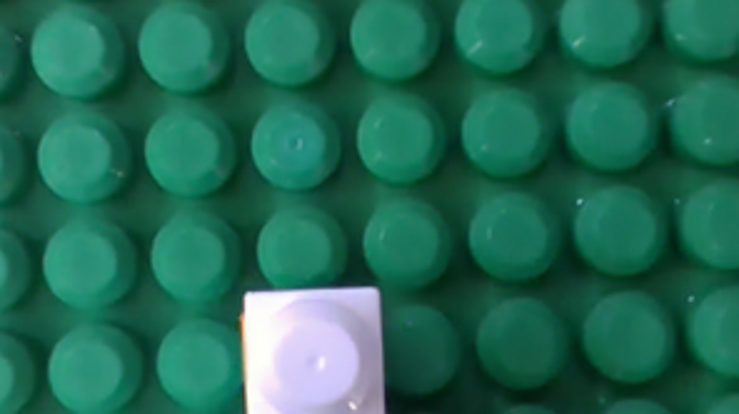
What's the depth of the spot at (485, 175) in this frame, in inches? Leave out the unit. 13.3
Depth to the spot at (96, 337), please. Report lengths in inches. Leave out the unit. 12.9
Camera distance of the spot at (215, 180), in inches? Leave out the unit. 13.1
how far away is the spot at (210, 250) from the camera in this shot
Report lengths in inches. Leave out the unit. 13.0
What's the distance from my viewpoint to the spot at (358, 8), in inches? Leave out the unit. 13.5
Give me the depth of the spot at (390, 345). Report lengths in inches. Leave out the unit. 13.1
